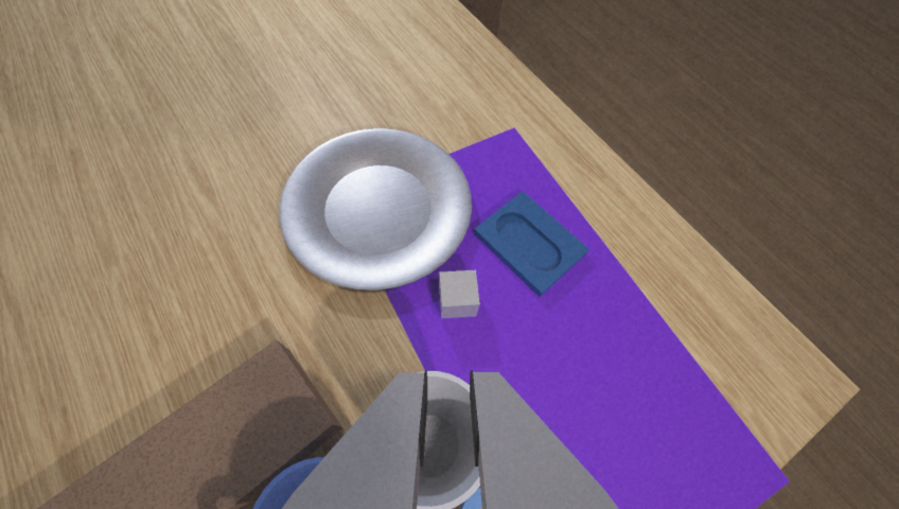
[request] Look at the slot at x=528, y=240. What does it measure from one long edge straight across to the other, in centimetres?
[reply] 3.4 centimetres
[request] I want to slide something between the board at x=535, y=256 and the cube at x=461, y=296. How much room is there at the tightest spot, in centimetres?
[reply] 3.7 centimetres
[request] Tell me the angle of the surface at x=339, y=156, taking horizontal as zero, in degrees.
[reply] 14 degrees
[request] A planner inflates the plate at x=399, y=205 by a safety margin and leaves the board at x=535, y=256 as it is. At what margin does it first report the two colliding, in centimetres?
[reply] 0.8 centimetres
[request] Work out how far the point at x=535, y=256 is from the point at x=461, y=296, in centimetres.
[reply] 9.5 centimetres
